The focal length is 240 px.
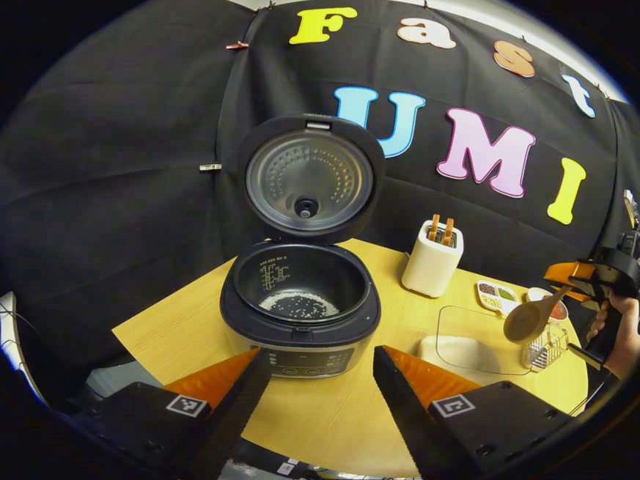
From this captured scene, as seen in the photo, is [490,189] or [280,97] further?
[280,97]

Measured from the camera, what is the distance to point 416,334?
425 mm

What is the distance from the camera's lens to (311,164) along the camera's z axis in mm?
342

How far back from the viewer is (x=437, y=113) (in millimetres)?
636

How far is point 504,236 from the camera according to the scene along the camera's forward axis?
26.60 inches

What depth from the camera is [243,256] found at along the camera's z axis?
0.361 meters

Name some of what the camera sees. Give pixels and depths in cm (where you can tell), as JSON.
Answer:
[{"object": "wooden spoon", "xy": [528, 318]}, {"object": "wire chopstick holder", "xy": [542, 346]}, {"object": "rice cooker", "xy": [301, 305], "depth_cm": 40.5}]

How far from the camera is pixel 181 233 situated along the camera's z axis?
0.867 meters

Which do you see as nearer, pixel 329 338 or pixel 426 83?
pixel 329 338

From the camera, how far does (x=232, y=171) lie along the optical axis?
3.223ft

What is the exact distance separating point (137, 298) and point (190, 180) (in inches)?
23.38

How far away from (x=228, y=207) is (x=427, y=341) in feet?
3.280

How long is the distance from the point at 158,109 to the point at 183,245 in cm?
65.2

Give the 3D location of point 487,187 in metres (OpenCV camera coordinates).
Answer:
(0.594, -0.215, 0.653)

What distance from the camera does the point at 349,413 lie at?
247 millimetres

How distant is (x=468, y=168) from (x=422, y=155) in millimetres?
175

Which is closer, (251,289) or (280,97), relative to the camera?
(251,289)

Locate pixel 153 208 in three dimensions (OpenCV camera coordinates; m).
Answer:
(-0.623, -0.135, 0.706)
